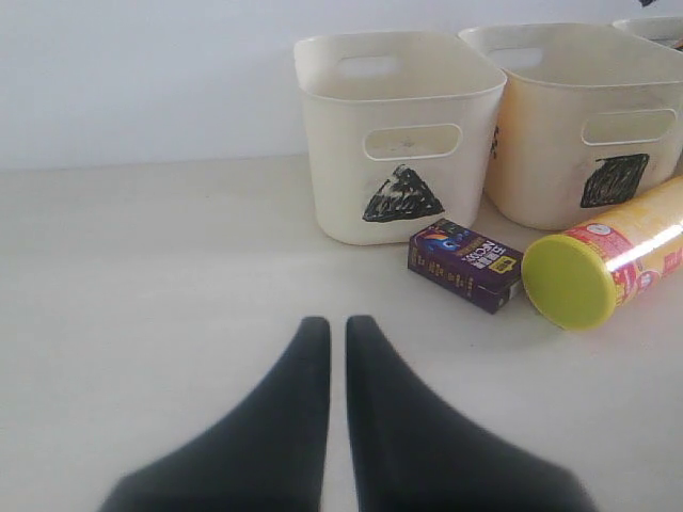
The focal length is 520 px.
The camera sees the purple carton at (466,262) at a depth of 402 millimetres.
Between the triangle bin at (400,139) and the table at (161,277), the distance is 241 millimetres.
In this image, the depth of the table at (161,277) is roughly 453 millimetres.
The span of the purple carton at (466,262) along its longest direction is 94 millimetres.
